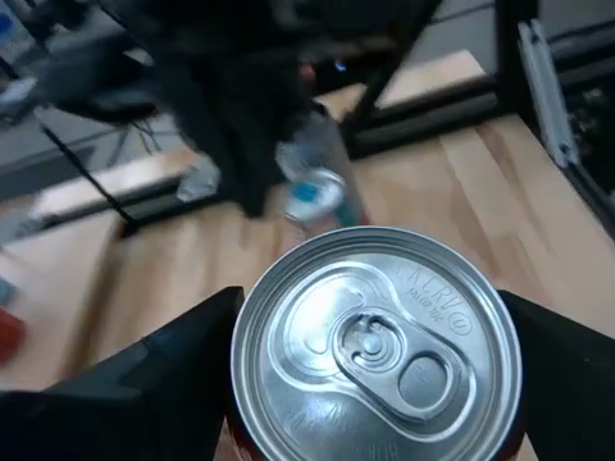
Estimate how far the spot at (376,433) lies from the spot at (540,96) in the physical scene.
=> 45.6 cm
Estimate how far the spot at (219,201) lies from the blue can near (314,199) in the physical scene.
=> 29.0 cm
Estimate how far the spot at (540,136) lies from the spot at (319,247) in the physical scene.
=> 45.6 cm
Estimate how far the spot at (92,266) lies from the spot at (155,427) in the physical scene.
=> 48.9 cm
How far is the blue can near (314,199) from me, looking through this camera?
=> 30.7 cm
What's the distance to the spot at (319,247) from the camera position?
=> 9.1 cm
